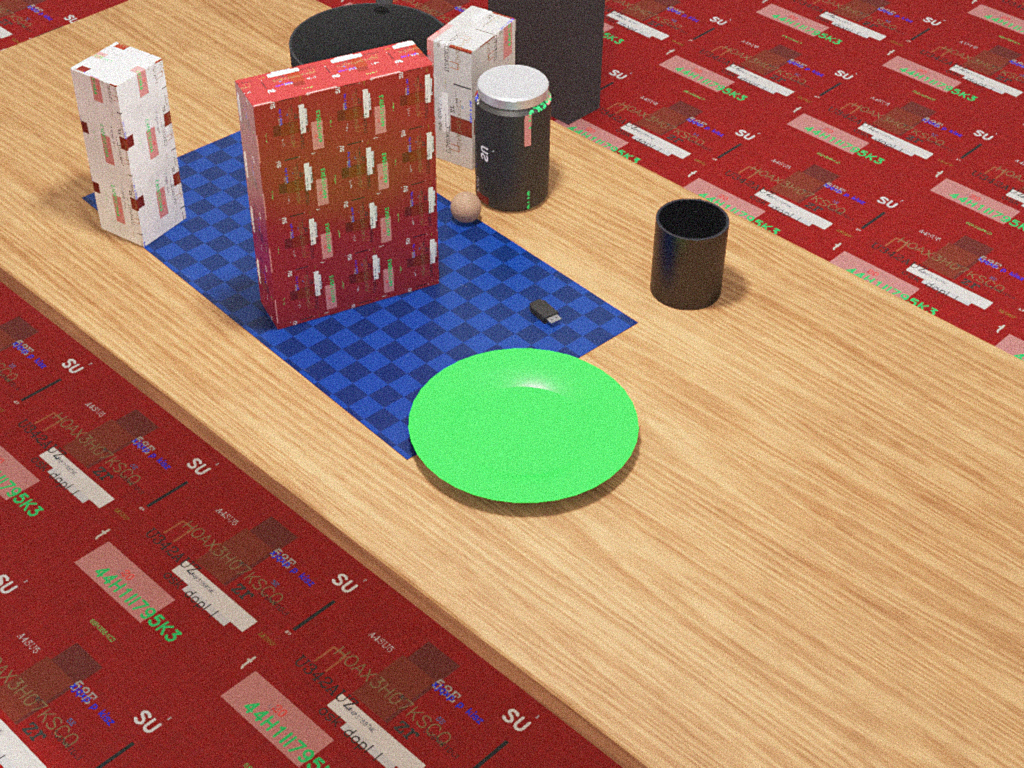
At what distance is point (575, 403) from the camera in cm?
159.9

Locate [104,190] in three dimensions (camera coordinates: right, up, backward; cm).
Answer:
(-46.3, 22.0, -178.5)

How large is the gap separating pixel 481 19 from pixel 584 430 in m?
0.59

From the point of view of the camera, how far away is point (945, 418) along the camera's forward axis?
5.233 feet

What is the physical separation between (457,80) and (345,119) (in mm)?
328

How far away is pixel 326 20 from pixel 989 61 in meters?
1.93

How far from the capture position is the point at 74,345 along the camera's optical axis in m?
2.66

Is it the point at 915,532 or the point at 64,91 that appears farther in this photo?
the point at 64,91

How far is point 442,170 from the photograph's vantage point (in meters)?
1.93

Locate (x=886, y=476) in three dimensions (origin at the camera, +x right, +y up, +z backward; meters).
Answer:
(0.365, -0.090, -1.530)

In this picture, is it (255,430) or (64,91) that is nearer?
(255,430)

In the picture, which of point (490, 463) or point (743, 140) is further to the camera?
point (743, 140)

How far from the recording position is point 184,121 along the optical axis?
6.613 feet

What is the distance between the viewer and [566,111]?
319.0cm

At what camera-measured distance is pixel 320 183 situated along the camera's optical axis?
5.255 ft

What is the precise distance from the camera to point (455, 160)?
1941 millimetres

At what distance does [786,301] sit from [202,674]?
954 millimetres

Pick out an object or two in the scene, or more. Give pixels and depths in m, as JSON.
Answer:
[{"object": "mug", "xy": [688, 260], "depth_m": 1.682}, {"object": "jar", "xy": [512, 137], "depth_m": 1.794}]
